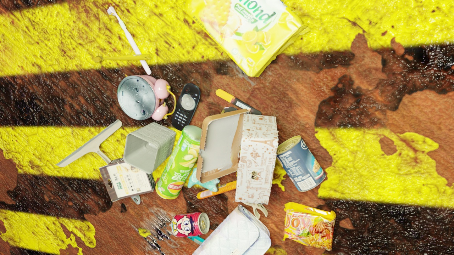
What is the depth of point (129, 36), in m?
0.821
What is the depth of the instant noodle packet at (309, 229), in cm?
82.2
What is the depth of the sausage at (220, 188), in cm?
88.9
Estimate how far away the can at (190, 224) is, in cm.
93.9
